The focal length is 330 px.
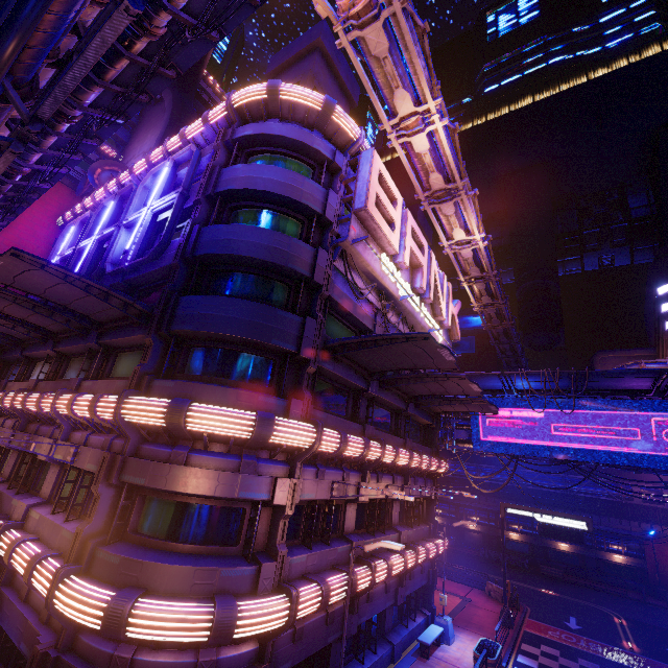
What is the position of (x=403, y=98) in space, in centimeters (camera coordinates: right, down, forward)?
(308, -1044, 1482)

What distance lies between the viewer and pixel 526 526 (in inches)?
1638

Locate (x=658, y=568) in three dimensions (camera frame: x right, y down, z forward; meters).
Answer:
(33.17, 23.98, 34.19)

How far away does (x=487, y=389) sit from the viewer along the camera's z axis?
27078mm

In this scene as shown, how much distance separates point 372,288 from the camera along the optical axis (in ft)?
52.3

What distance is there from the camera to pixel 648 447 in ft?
70.8

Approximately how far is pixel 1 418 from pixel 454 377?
2429 centimetres

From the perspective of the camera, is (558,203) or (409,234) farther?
(558,203)

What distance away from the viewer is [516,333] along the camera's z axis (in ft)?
123

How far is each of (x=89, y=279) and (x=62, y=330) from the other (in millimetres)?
8013

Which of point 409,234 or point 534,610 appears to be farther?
point 534,610

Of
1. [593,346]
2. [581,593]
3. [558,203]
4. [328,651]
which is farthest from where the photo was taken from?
[558,203]

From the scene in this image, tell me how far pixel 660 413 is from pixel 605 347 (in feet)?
196

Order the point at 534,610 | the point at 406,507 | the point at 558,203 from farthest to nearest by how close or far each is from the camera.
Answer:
the point at 558,203
the point at 534,610
the point at 406,507

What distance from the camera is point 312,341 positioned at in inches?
478

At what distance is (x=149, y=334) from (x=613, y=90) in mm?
87670

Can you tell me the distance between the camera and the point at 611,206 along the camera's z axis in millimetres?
70438

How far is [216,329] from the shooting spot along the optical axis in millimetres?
10906

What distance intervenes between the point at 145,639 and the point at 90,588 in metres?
1.89

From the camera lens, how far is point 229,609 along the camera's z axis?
8203mm

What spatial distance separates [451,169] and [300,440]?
54.1ft

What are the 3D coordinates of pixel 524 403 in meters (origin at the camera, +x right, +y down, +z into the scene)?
(14.58, 5.31, 25.56)
